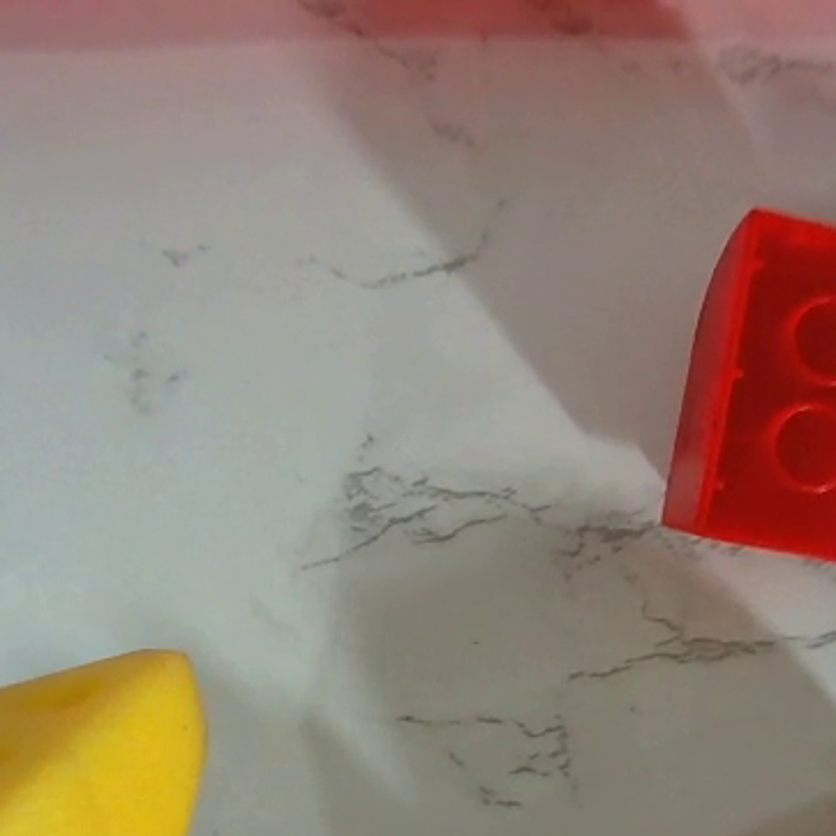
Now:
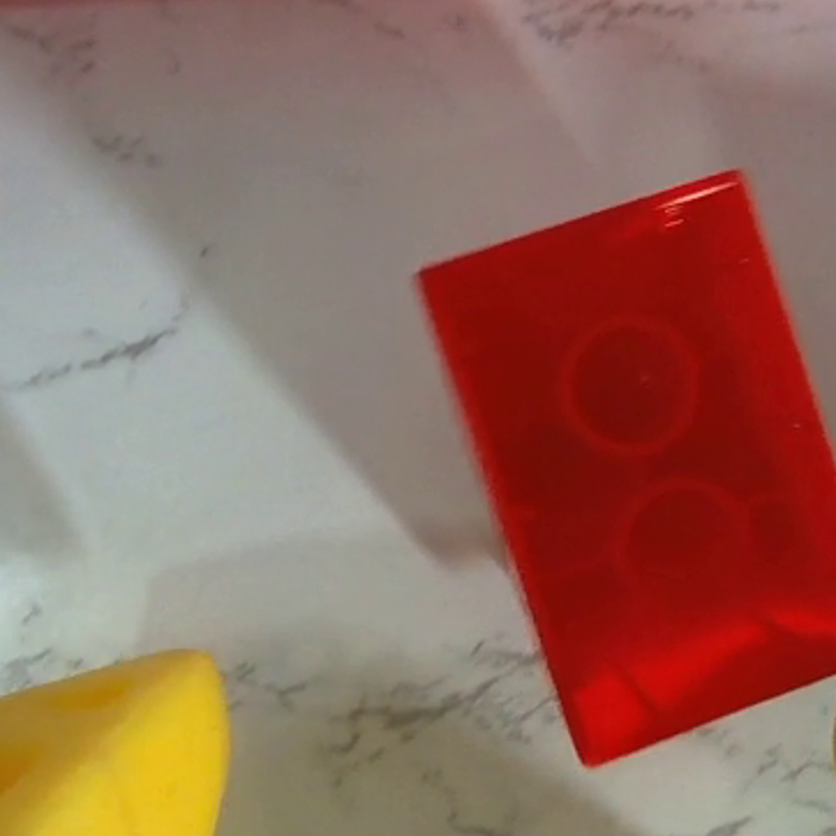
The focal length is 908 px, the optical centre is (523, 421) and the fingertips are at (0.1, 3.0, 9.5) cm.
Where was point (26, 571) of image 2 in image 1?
[365, 412]
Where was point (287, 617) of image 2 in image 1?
[540, 458]
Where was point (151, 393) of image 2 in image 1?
[458, 297]
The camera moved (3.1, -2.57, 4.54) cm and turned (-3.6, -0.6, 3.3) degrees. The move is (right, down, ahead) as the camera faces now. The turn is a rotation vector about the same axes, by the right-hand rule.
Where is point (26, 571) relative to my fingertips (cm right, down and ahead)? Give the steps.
In image 1: (365, 412)
Lens distortion: small
With the camera's turn undone = (365, 412) rotated by (3.6, 0.6, -3.3) degrees = (373, 364)
Disparity in x = 373 - 26 = 347 px
Pixels from centre = 373 - 523 = -150 px
Depth = (focal length × move right - pixels from centre × move ahead) / disparity = (908 × 3.1 - (-150) × 4.54) / 347 = (2814.8 - (-681)) / 347 = 3495.8 / 347 = 10.1 cm
Right of the camera = (x - centre x) × depth / focal length = (26 - 523) × 10.1 / 908 = -5.5 cm
Down from the camera = (y - centre y) × depth / focal length = (571 - 421) × 10.1 / 908 = 1.7 cm
Offset = (right, down, depth) - fingertips = (-5.5, 1.7, 10.1) - (0.1, 3.0, 9.5) = (-5.6, -1.3, 0.6) cm
Between the fingers? no
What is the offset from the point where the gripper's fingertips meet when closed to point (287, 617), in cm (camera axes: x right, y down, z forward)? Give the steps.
In image 1: (540, 458)
Lens distortion: small
With the camera's turn undone = (540, 458) rotated by (3.6, 0.6, -3.3) degrees = (550, 400)
Disparity in x = 550 - 287 = 263 px
Pixels from centre = 550 - 523 = 27 px
Depth = (focal length × move right - pixels from centre × move ahead) / disparity = (908 × 3.1 - 27 × 4.54) / 263 = (2814.8 - 122.58) / 263 = 2692.22 / 263 = 10.2 cm
Right of the camera = (x - centre x) × depth / focal length = (287 - 523) × 10.2 / 908 = -2.7 cm
Down from the camera = (y - centre y) × depth / focal length = (617 - 421) × 10.2 / 908 = 2.2 cm
Offset = (right, down, depth) - fingertips = (-2.7, 2.2, 10.2) - (0.1, 3.0, 9.5) = (-2.8, -0.8, 0.7) cm
Between the fingers? maybe
